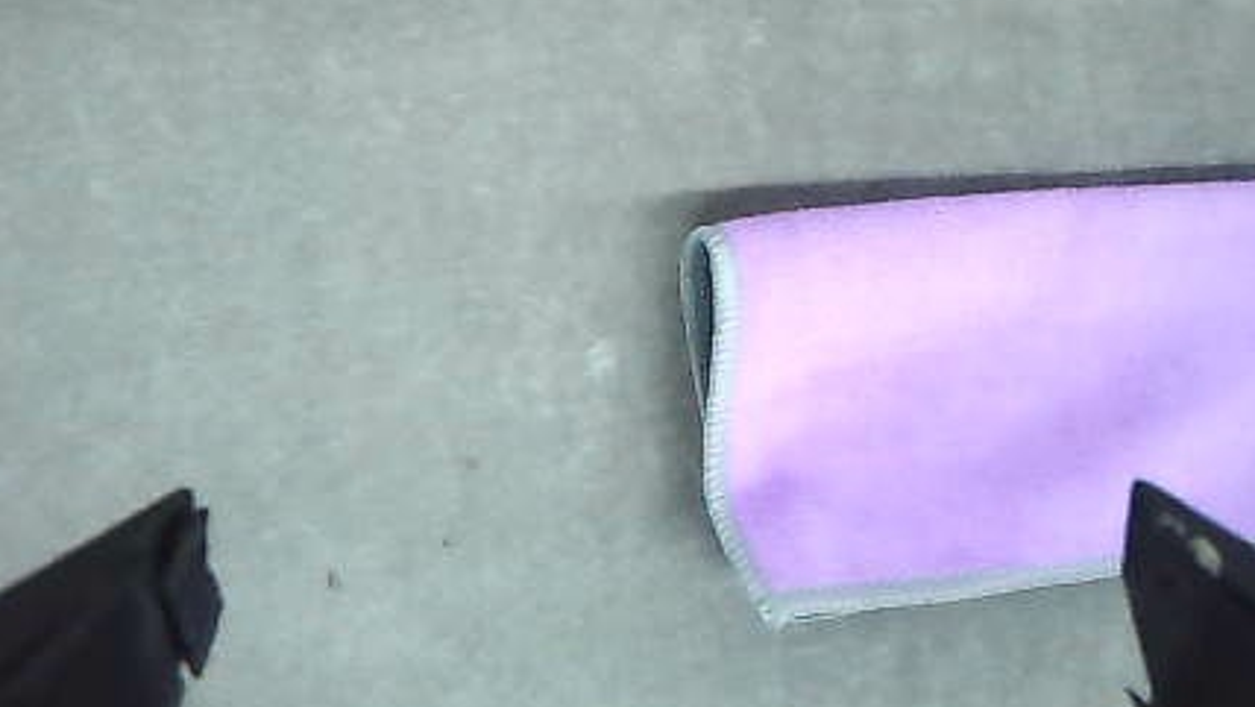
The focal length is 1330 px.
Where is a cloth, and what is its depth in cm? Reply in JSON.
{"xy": [1054, 388], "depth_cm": 38.9}
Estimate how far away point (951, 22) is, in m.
0.399
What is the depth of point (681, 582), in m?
0.360
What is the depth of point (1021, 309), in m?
0.382
